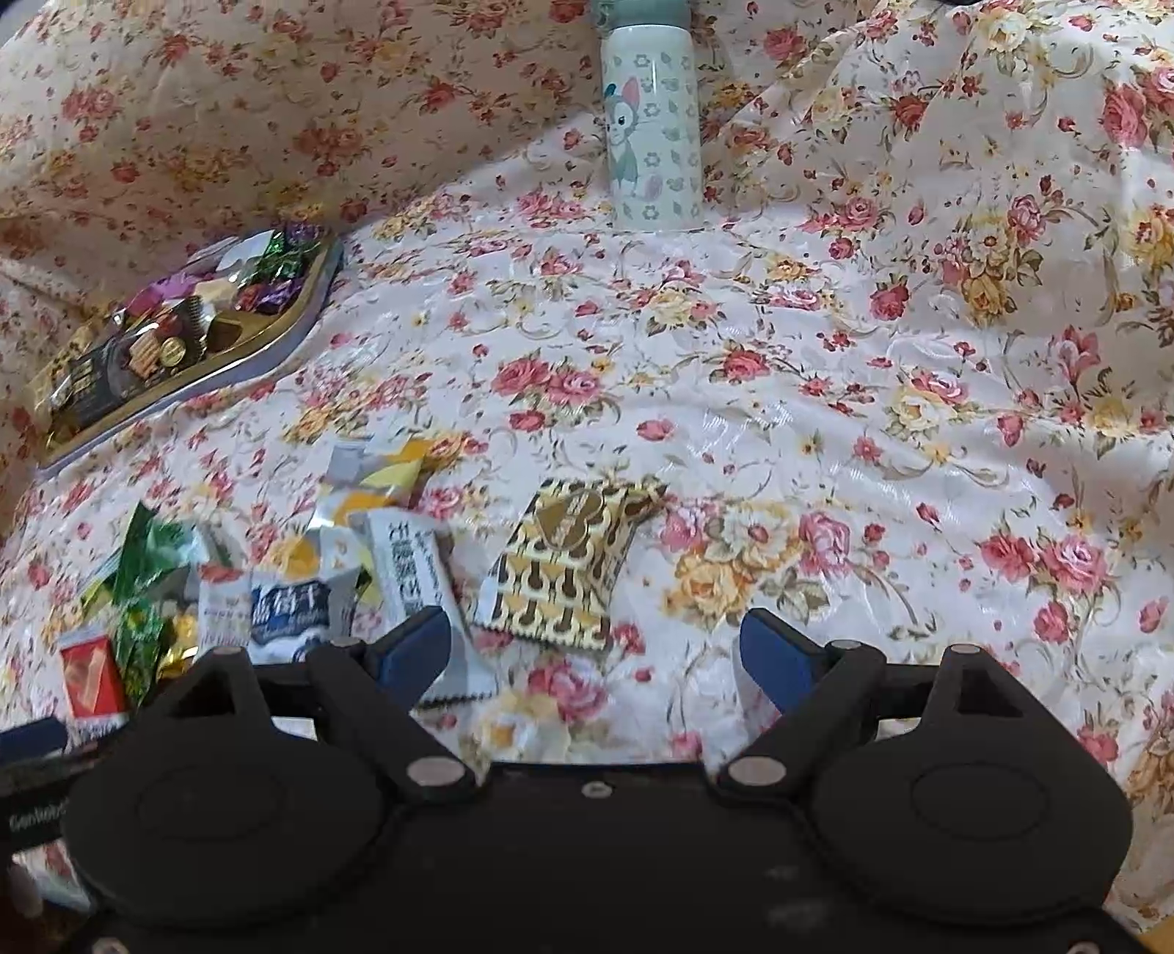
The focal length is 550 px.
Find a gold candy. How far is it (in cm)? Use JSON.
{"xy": [548, 588], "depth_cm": 17.4}
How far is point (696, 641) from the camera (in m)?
0.172
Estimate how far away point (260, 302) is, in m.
0.292
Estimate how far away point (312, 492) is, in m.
0.236
